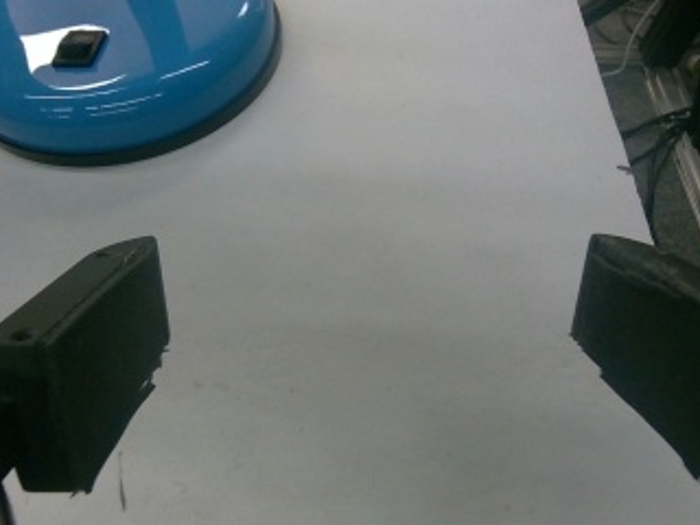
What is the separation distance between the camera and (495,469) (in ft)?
0.415

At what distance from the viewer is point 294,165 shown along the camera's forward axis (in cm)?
18.3

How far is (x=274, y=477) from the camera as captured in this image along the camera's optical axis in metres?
0.125

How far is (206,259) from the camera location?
6.32 inches

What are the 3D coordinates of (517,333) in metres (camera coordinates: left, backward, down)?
(-0.051, -0.146, 0.022)

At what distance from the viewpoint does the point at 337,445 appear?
0.130m

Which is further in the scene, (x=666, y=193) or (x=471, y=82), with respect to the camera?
(x=666, y=193)

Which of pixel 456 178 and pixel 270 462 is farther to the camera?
pixel 456 178

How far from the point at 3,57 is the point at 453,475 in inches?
8.64

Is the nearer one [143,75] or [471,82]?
[143,75]

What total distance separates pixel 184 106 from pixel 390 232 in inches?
3.65

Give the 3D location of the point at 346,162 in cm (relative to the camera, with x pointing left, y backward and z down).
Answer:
(0.1, -18.3, -3.8)

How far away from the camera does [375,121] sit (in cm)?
19.5

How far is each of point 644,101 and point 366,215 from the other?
1.358 m

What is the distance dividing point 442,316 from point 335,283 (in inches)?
1.40

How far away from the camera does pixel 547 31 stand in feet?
0.741

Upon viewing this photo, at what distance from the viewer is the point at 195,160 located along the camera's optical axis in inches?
7.24
